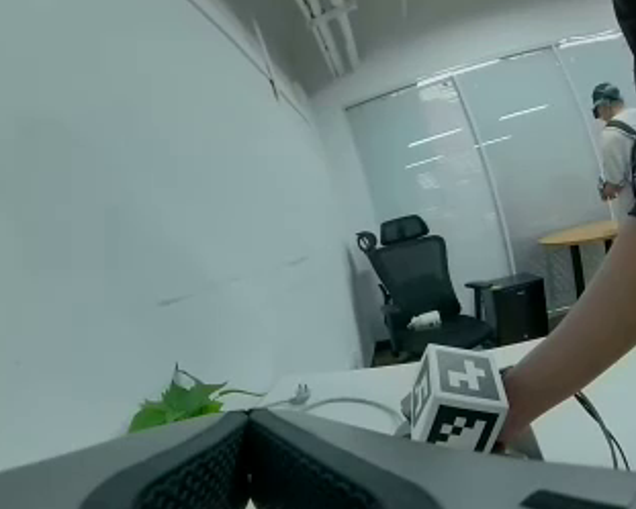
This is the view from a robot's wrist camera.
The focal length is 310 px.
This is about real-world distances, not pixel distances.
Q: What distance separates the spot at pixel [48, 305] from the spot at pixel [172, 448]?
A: 0.397 meters
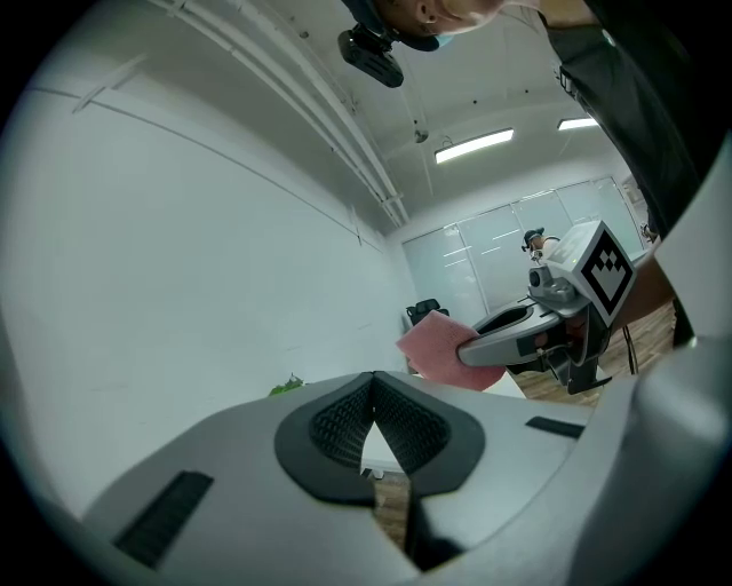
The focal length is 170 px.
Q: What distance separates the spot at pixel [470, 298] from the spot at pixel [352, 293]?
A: 2.258 meters
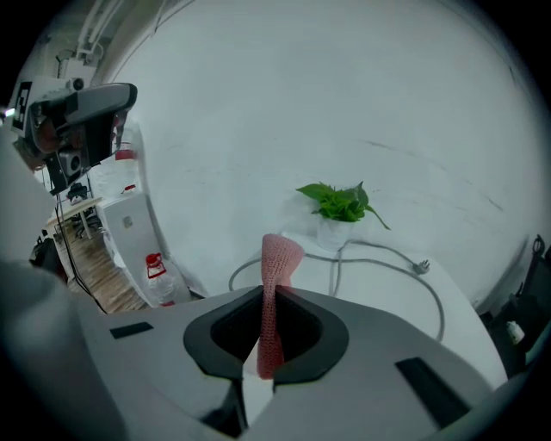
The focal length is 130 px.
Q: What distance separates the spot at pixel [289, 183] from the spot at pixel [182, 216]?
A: 0.569 meters
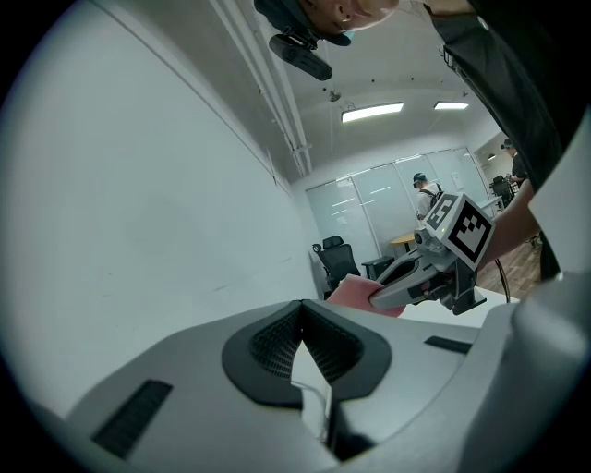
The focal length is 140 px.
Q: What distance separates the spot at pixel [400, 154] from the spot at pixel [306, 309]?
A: 3.911 meters
